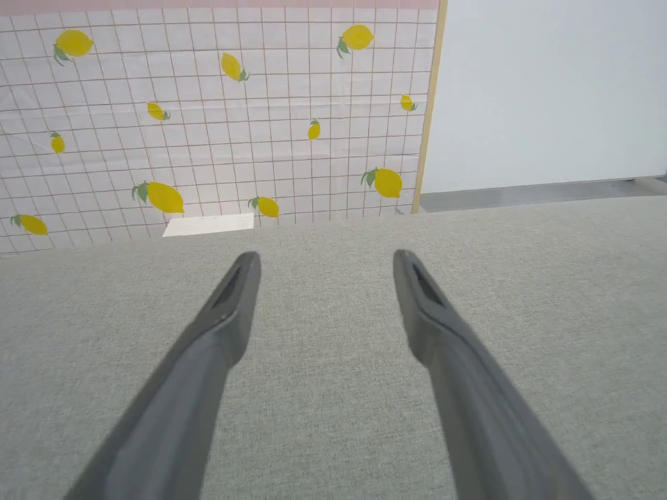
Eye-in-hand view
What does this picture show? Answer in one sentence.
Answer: Two dark gripper fingers reach over a bare grey surface, with a white grid-patterned panel decorated with yellow lemons and a plain pale area in the background.
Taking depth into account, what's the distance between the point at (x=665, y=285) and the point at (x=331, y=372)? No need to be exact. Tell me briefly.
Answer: 32 cm or so.
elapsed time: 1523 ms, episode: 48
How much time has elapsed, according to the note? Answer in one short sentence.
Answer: The elapsed time is 1523 ms.
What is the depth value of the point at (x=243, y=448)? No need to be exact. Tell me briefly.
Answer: Approximately 19 cm.
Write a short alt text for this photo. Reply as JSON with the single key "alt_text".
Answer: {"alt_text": "Two dark gripper fingers over an empty grey surface, with a lemon-patterned grid panel behind"}
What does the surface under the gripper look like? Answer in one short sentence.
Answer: It is a flat grey surface with a fine, speckled texture.
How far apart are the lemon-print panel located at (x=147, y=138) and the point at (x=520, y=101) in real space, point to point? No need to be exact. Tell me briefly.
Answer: About 109 cm apart.
